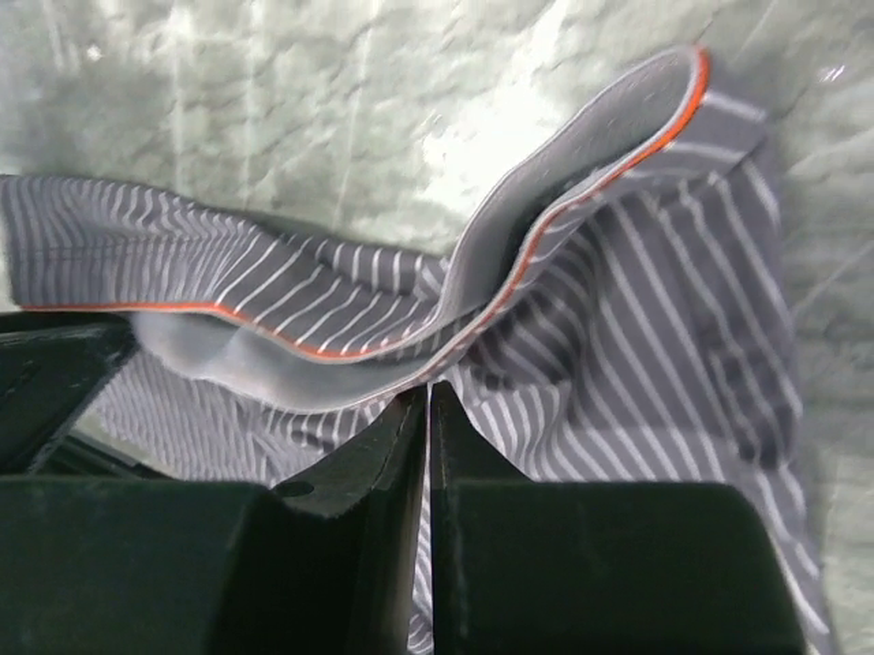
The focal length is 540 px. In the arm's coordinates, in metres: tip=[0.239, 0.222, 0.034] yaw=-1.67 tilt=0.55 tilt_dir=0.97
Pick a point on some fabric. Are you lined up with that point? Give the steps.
Fabric: at (602, 319)
Where the gripper would land: (428, 391)
Error right in the picture ≈ 0.040 m
Error up in the picture ≈ 0.026 m
Picture right, in the arm's axes = (cos(yaw), sin(yaw)) = (cos(-1.67), sin(-1.67)) = (-0.099, -0.995)
Picture up, in the arm's axes = (-sin(yaw), cos(yaw)) = (0.995, -0.099)
Move = error right * picture right + error up * picture up = 0.040 * (-0.099, -0.995) + 0.026 * (0.995, -0.099) = (0.022, -0.042) m
Goal = tip + move = (0.239, 0.222) + (0.022, -0.042) = (0.261, 0.180) m
Length of the move = sqrt(0.022^2 + (-0.042)^2) = 0.047 m
Lined up (within 0.02 m)? 0.047 >= 0.02, so no
